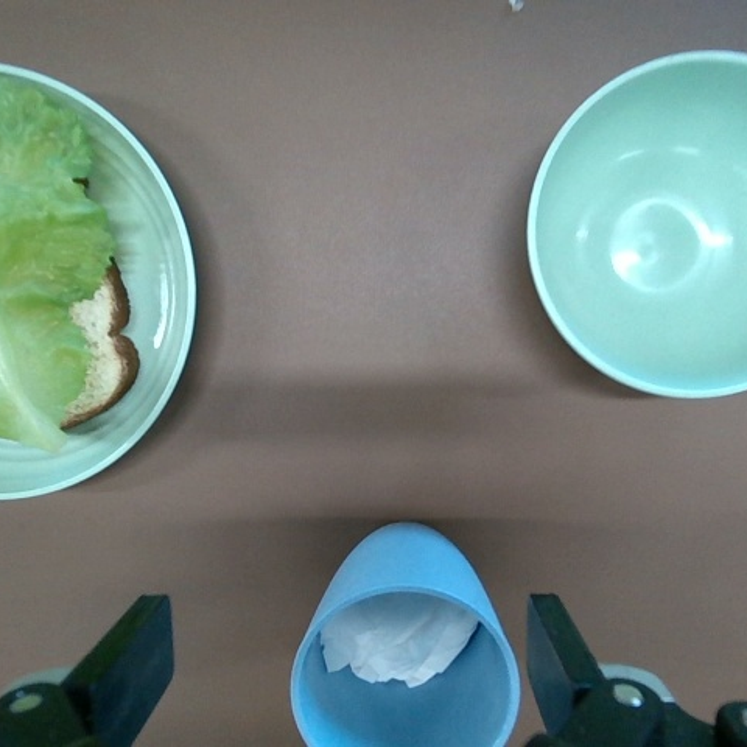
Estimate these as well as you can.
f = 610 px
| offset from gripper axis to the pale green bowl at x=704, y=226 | 6.1 in right / 4.8 in up |
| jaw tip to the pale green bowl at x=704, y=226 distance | 9.2 in |
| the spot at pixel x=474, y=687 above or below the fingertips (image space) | below |
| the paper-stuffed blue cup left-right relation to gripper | right |
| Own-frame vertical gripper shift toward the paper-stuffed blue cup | down |
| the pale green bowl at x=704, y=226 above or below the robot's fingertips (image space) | above |
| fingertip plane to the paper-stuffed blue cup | 4.1 in |
